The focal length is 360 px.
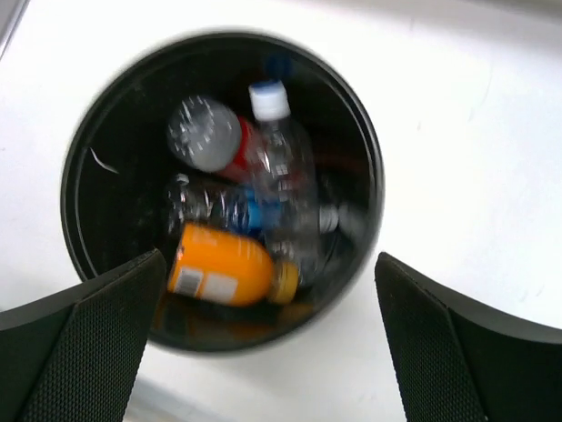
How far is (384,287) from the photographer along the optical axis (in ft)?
0.448

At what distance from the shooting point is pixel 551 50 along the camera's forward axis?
49.9 cm

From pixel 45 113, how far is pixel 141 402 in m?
0.488

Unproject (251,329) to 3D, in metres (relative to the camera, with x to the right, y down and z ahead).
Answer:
(-0.022, 0.090, 0.269)

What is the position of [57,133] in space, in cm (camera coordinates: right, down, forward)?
(-36.8, -12.8, 58.7)

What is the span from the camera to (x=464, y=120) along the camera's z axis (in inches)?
19.71

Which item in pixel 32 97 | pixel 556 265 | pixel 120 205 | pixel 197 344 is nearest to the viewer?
pixel 197 344

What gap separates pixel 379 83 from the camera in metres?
0.528

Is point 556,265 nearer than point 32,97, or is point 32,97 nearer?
point 556,265

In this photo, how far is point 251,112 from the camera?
361mm

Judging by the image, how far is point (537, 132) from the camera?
0.484 metres

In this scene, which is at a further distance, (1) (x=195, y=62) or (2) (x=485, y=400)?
(1) (x=195, y=62)

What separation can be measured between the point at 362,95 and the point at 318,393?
1.397ft

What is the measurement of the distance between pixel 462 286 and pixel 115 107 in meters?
0.453

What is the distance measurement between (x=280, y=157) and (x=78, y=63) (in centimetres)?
46.3

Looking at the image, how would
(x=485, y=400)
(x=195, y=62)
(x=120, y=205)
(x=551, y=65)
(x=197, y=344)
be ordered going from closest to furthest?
(x=485, y=400)
(x=197, y=344)
(x=195, y=62)
(x=120, y=205)
(x=551, y=65)

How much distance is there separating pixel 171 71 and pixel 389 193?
1.091 ft

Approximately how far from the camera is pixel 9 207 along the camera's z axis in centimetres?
57.8

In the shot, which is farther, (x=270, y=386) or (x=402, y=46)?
(x=402, y=46)

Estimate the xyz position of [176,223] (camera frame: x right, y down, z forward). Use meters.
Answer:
(-0.105, 0.012, 0.359)

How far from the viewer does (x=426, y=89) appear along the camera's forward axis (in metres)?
0.516

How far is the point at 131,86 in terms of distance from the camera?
0.925 ft

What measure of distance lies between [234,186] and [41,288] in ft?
1.270
